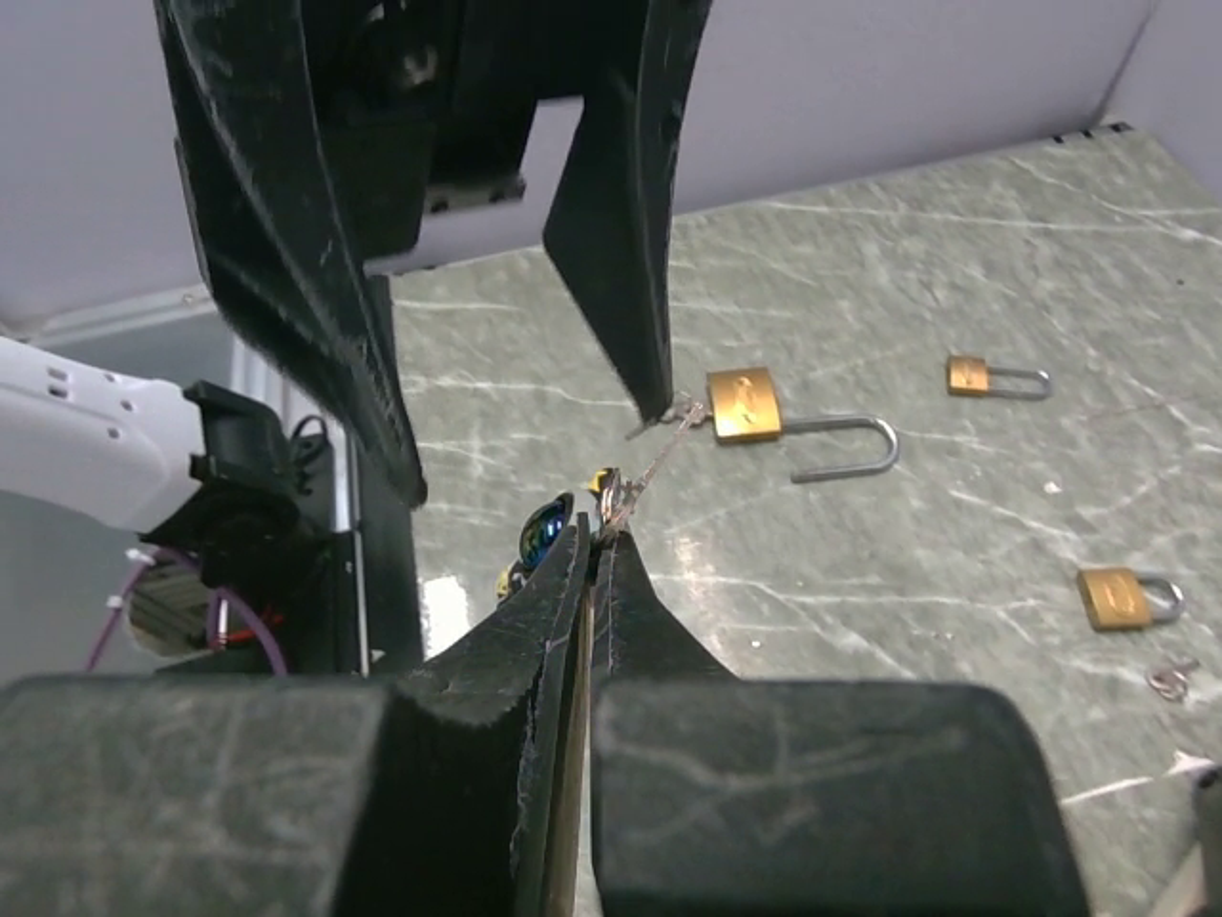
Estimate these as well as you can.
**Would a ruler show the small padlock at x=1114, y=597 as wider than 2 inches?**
No

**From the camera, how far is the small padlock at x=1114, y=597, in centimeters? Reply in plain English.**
In this image, the depth of the small padlock at x=1114, y=597 is roughly 45.4 centimeters.

